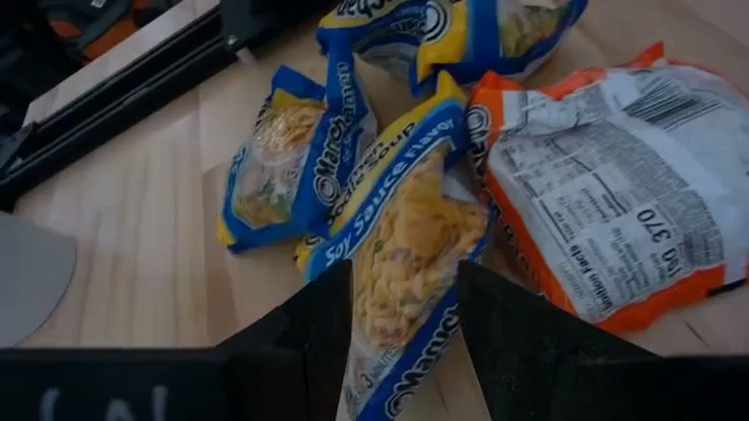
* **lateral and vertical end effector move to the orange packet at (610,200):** right: 7 cm, then up: 1 cm
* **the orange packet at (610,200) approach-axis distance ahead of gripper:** 3 cm
